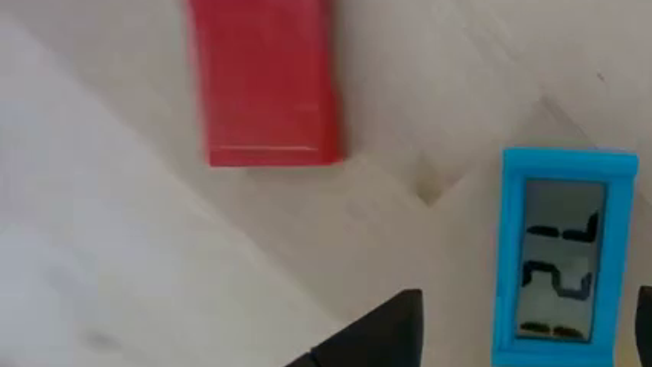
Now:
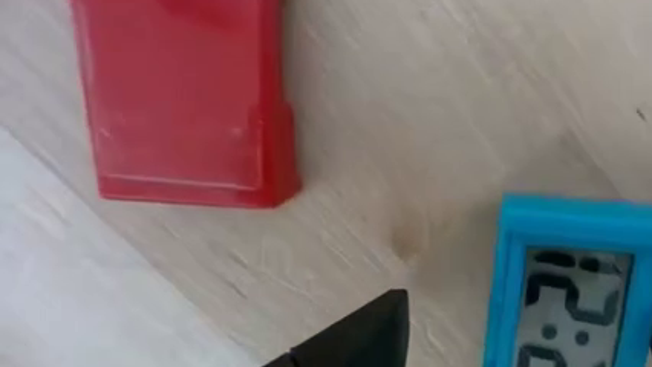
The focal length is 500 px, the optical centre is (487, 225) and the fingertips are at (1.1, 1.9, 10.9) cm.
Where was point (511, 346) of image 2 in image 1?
[517, 261]
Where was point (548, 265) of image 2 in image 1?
[542, 195]
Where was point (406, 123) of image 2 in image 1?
[424, 96]
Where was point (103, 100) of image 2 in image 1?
[214, 88]
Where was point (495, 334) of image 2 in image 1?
[503, 253]
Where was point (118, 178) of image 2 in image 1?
[223, 149]
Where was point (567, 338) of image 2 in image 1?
[559, 254]
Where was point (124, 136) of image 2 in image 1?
[227, 116]
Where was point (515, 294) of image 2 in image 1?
[517, 220]
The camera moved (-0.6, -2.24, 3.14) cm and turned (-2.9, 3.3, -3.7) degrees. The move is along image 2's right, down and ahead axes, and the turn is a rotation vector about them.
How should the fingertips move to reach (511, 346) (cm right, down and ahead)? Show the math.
Match in image 1: (517, 261)
Lens distortion: small
Corrected for the turn = (517, 261) rotated by (2.9, -3.3, 3.7) degrees = (487, 237)
Disparity in y = 237 - 346 = -109 px
Pixels from centre = 237 - 225 = 12 px
Depth = (focal length · move down - pixels from centre · move ahead) / disparity = (500 · (-2.24) - 12 · 3.14) / (-109) = (-1120 - 37.68) / (-109) = -1157.68 / (-109) = 10.6 cm
Right of the camera = (x - centre x) · depth / focal length = (511 - 487) · 10.6 / 500 = 0.5 cm
Down from the camera = (y - centre y) · depth / focal length = (346 - 225) · 10.6 / 500 = 2.6 cm
Offset = (right, down, depth) - fingertips = (0.5, 2.6, 10.6) - (1.1, 1.9, 10.9) = (-0.6, 0.7, -0.3) cm
Is that point where the fingertips would close? yes
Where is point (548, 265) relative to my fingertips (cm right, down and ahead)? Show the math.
Match in image 1: (542, 195)
Lens distortion: small
Corrected for the turn = (542, 195) rotated by (2.9, -3.3, 3.7) degrees = (516, 172)
Disparity in y = 172 - 265 = -93 px
Pixels from centre = 172 - 225 = -53 px
Depth = (focal length · move down - pixels from centre · move ahead) / disparity = (500 · (-2.24) - (-53) · 3.14) / (-93) = (-1120 - (-166.42)) / (-93) = -953.58 / (-93) = 10.3 cm
Right of the camera = (x - centre x) · depth / focal length = (548 - 487) · 10.3 / 500 = 1.3 cm
Down from the camera = (y - centre y) · depth / focal length = (265 - 225) · 10.3 / 500 = 0.8 cm
Offset = (right, down, depth) - fingertips = (1.3, 0.8, 10.3) - (1.1, 1.9, 10.9) = (0.2, -1.1, -0.6) cm
Is that point where the fingertips would close? maybe
